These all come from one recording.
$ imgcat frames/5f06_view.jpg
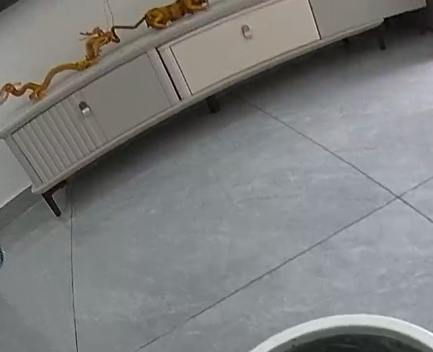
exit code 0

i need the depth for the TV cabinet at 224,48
4.9 ft
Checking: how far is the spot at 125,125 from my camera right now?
4.9 ft
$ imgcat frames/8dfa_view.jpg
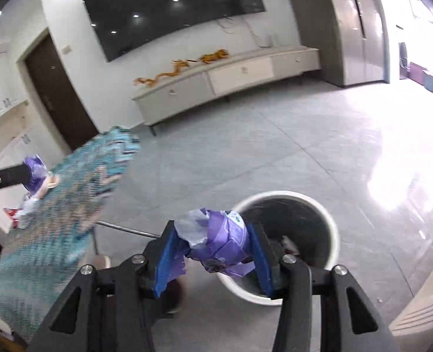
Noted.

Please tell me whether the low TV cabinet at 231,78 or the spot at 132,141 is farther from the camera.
the low TV cabinet at 231,78
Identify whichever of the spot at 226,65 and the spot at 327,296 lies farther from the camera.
the spot at 226,65
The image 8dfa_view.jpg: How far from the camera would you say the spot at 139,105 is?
4.3 ft
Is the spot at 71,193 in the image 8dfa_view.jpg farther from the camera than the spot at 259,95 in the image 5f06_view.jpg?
no
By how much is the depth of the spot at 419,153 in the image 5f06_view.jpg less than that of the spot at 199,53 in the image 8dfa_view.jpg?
1.4 ft
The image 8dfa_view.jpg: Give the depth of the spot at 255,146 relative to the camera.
3.2 ft
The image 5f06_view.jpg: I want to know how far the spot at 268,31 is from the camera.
4.9 ft
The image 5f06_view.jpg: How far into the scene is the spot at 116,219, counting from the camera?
4.1 ft
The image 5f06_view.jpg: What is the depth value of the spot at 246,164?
3.9 ft
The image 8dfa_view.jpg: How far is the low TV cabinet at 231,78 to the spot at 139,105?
2.6 ft
